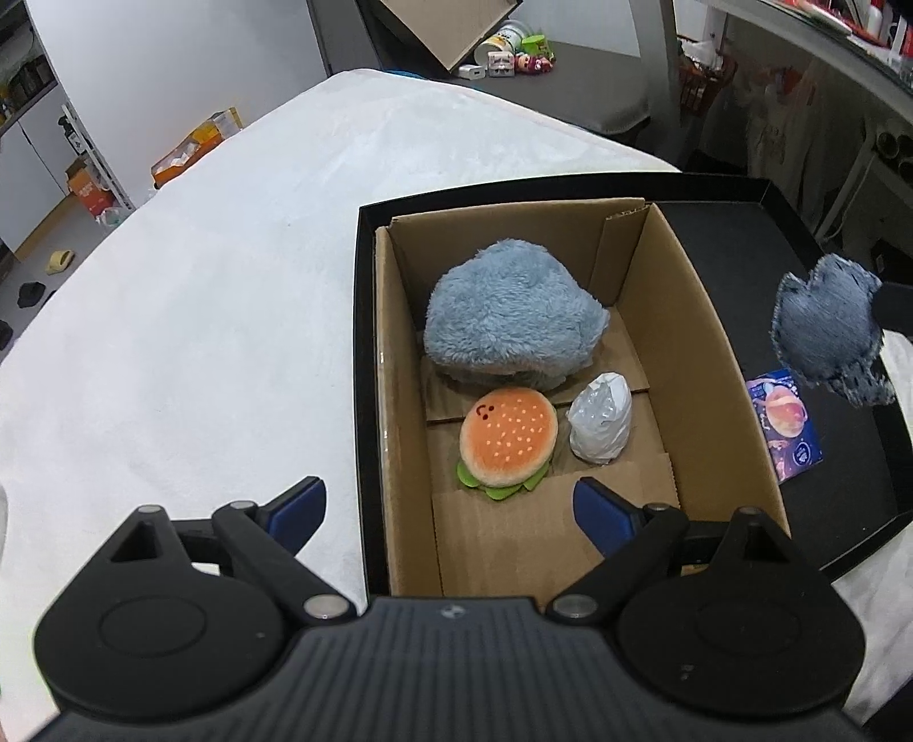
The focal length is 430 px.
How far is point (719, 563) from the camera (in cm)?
6.3
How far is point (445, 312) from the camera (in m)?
0.213
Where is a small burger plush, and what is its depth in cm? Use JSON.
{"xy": [508, 434], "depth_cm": 21.5}
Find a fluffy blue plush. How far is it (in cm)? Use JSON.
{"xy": [508, 315], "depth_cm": 19.9}
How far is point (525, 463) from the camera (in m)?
0.210
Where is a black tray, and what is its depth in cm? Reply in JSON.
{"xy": [740, 233], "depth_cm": 31.9}
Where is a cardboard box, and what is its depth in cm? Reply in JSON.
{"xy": [695, 452], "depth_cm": 19.6}
